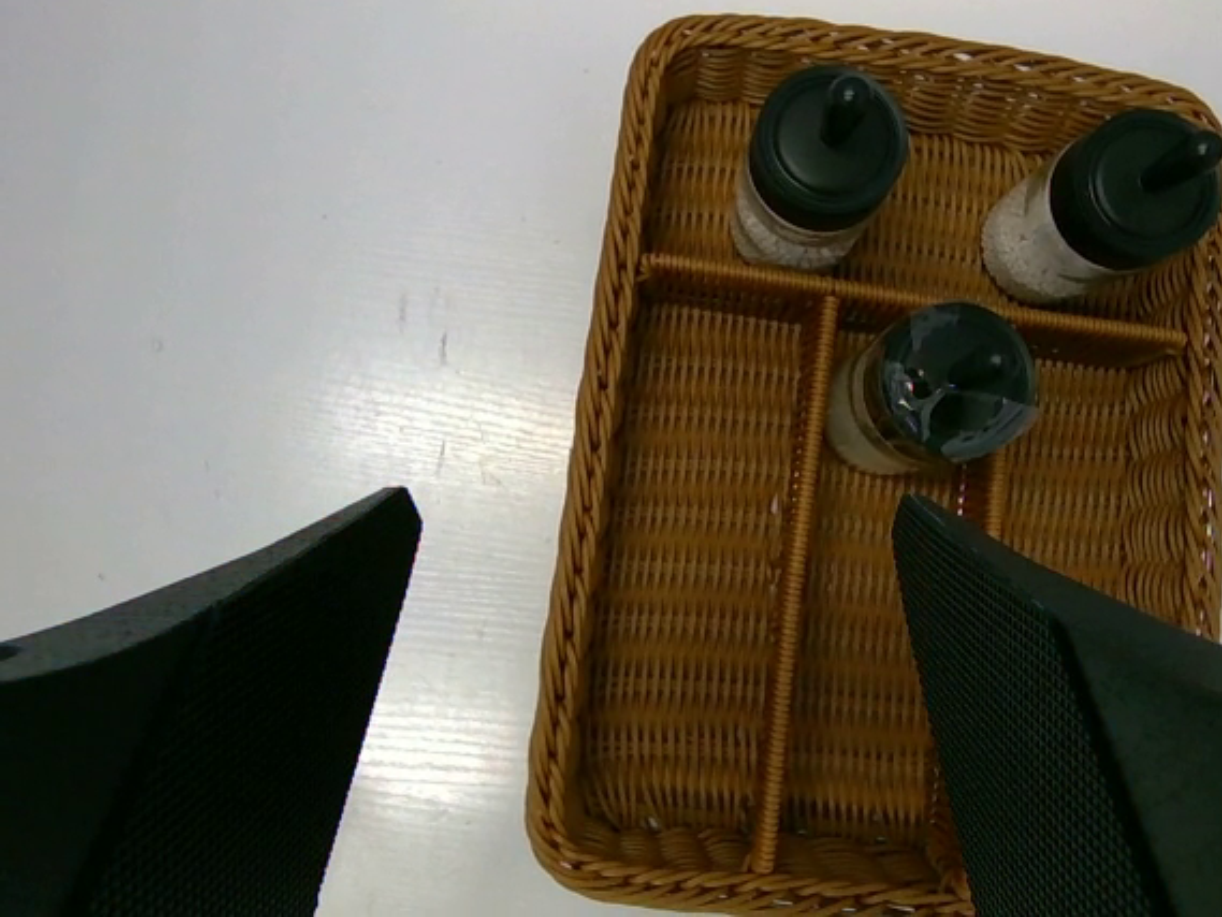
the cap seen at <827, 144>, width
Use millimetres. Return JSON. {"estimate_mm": 58}
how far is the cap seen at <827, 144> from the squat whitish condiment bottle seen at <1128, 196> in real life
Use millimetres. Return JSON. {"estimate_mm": 123}
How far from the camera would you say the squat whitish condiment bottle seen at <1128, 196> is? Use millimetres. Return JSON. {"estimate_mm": 332}
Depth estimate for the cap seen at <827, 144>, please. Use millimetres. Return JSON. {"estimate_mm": 326}
